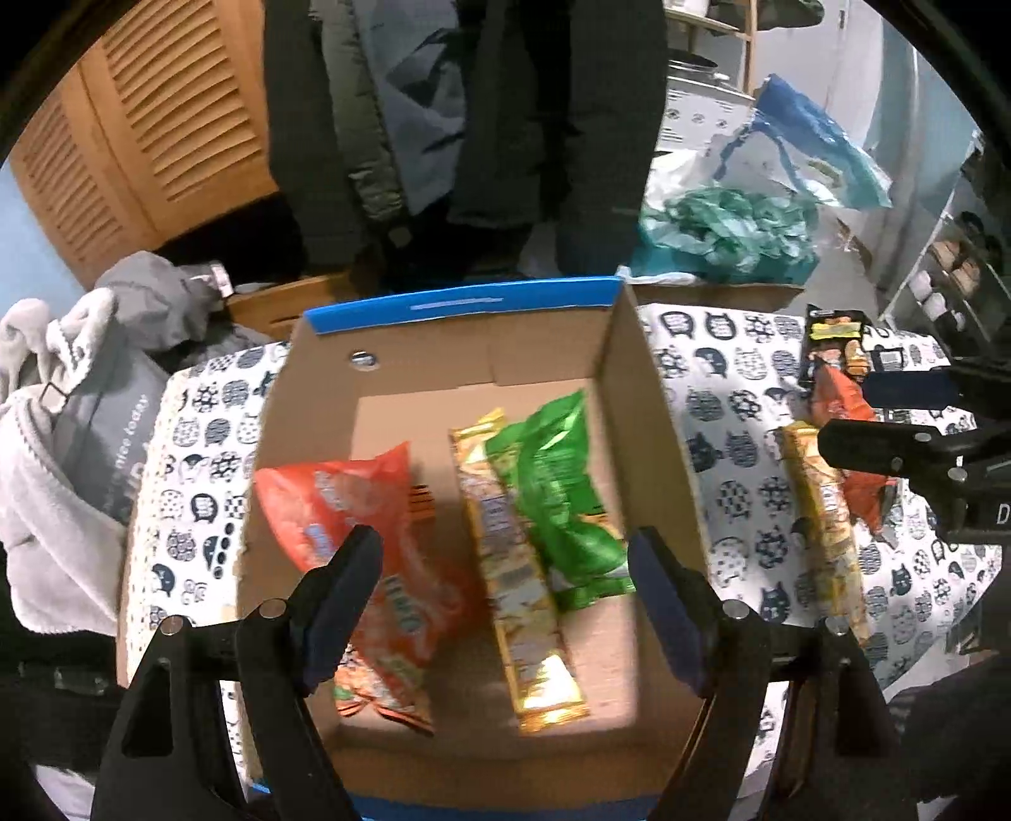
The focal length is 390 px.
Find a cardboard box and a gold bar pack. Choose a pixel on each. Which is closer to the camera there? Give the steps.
Cardboard box: at (651, 405), depth ≈ 21.0 cm
Gold bar pack: at (506, 556), depth ≈ 23.4 cm
Comparison: 21.0 < 23.4
Closer to the camera: cardboard box
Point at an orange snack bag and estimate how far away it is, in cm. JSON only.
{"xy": [354, 506], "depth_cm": 17.5}
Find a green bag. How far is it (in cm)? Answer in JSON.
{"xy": [556, 493], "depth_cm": 20.9}
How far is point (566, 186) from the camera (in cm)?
38.1
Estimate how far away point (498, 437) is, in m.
0.263
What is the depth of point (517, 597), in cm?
22.1
